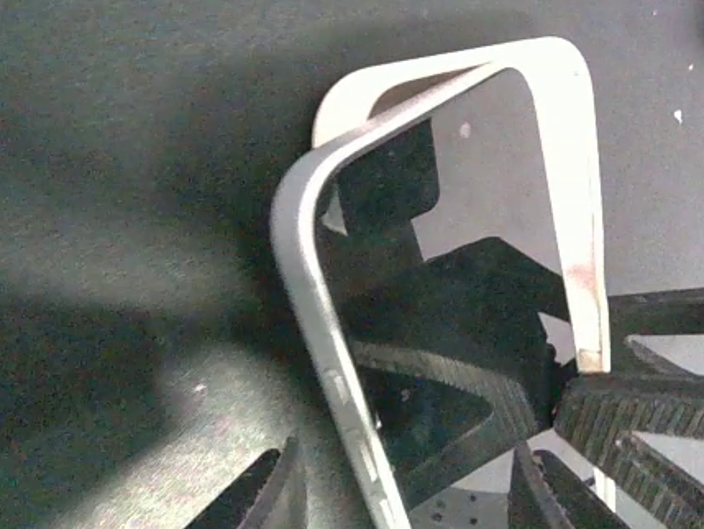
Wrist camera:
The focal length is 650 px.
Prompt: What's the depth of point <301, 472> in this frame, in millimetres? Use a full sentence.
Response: Point <301, 472> lies at roughly 96 mm from the camera.

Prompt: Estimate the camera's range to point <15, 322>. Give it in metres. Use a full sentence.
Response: Seen from the camera, point <15, 322> lies at a depth of 0.089 m.

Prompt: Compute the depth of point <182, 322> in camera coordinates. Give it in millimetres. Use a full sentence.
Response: Point <182, 322> is at a depth of 104 mm.

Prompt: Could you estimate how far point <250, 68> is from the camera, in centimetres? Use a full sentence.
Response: The z-distance from the camera to point <250, 68> is 10.5 cm.

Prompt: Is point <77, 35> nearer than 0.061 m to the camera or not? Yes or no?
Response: No

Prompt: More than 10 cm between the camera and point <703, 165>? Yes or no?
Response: Yes

